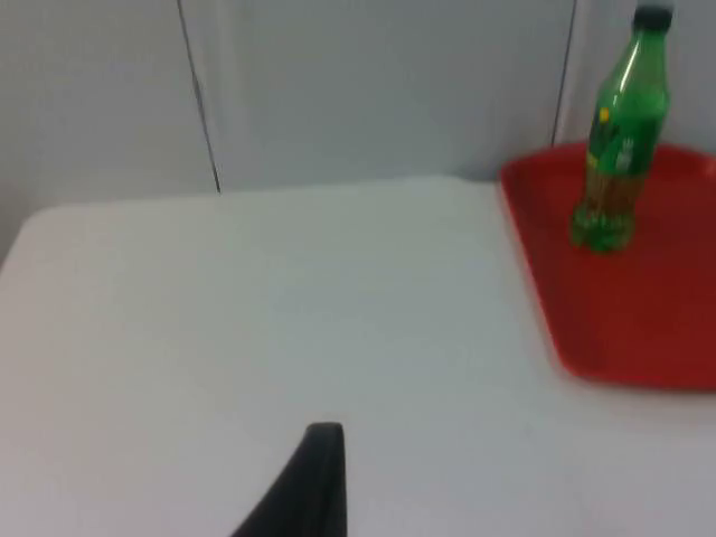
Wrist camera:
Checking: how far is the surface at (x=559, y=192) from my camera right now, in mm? About 777mm.
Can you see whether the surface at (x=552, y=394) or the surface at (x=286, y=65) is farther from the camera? The surface at (x=286, y=65).
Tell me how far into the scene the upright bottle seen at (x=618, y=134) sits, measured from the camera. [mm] About 604mm.
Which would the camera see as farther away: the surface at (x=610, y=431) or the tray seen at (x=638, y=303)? The tray seen at (x=638, y=303).
